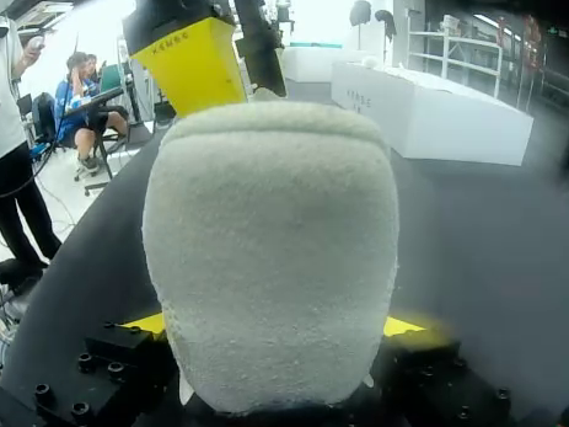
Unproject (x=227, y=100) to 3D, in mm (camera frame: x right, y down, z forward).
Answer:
(-16, -32, 68)

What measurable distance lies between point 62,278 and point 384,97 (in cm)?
44.1

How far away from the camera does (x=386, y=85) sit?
1.059ft

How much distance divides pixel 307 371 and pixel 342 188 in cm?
4.9

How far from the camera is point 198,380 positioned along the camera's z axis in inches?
2.51

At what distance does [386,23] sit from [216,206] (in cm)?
496.6

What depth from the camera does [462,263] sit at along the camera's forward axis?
0.163 meters

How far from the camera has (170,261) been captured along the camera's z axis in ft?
0.180

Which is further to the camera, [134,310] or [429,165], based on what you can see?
[429,165]

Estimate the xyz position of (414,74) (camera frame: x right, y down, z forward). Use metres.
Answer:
(0.343, -0.364, 0.547)

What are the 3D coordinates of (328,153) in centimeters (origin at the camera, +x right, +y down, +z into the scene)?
(0.9, -1.2, 5.1)

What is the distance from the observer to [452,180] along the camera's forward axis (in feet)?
0.884

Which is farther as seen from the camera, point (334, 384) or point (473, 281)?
point (473, 281)

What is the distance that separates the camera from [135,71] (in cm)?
157.4

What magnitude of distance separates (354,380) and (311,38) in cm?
447.7

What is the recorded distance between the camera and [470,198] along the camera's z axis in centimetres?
23.7

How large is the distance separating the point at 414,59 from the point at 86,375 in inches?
208.48

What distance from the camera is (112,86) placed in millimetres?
1719

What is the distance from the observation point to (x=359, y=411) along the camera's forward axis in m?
0.090

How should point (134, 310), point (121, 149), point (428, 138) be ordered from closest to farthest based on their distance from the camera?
point (134, 310) → point (428, 138) → point (121, 149)

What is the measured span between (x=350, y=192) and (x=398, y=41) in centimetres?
509.4

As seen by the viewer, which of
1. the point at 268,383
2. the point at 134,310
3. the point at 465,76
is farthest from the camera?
the point at 465,76

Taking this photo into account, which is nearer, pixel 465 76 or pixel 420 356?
pixel 420 356
